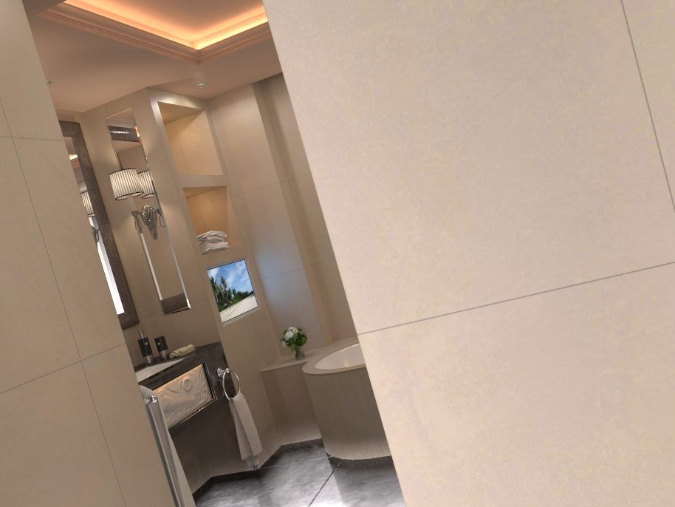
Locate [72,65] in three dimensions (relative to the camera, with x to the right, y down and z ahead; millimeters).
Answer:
(-1348, -957, 3386)

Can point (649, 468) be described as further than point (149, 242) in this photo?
No

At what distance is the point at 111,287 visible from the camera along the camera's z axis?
13.3 feet

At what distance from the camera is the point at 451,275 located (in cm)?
87

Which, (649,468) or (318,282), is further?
(318,282)

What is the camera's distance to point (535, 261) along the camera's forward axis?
839 mm

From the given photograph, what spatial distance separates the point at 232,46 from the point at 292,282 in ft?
5.61

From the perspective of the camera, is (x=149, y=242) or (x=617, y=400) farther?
(x=149, y=242)

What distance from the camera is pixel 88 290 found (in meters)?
1.92

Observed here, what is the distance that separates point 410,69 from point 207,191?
13.2ft

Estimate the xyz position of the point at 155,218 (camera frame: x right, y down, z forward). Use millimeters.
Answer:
(-1151, -222, 4179)

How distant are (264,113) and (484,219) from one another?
161 inches

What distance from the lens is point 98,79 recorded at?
3.71 m

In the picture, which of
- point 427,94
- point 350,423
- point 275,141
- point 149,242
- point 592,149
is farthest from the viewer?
point 275,141

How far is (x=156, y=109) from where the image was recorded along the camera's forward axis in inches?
163

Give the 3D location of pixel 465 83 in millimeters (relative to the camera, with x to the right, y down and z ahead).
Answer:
(165, -218, 841)

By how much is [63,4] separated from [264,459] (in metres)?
2.88

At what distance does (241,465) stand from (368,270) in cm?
362

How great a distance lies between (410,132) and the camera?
0.87m

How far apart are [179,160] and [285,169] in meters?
0.78

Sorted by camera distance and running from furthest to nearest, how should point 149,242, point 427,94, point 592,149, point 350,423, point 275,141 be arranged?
1. point 275,141
2. point 149,242
3. point 350,423
4. point 427,94
5. point 592,149

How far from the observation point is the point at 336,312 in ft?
15.9

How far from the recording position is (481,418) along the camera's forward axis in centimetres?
89
